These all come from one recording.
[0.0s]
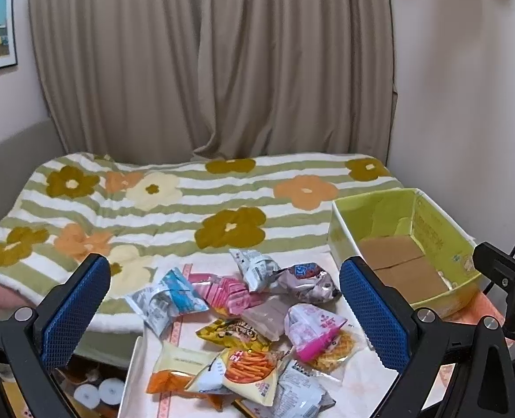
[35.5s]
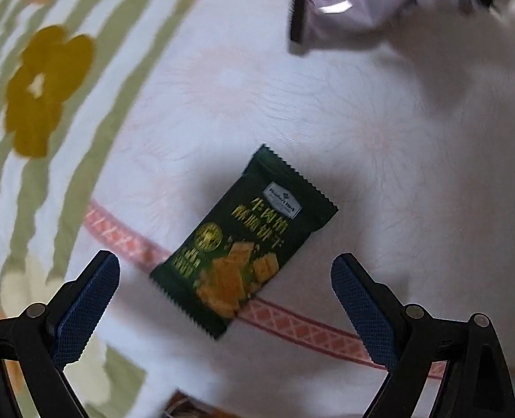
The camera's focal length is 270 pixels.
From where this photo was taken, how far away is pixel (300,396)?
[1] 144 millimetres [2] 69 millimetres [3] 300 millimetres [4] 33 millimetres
1
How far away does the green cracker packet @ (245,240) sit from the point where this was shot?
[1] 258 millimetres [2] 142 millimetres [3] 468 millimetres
2
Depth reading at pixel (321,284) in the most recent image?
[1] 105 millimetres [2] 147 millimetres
2
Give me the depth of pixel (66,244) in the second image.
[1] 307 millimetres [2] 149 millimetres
1
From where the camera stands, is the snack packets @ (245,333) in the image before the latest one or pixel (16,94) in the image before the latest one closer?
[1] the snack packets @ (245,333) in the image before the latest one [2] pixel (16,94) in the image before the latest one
1
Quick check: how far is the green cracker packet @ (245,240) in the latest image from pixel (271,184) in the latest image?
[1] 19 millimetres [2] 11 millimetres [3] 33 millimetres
3
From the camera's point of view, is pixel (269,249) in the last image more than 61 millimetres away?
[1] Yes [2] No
1
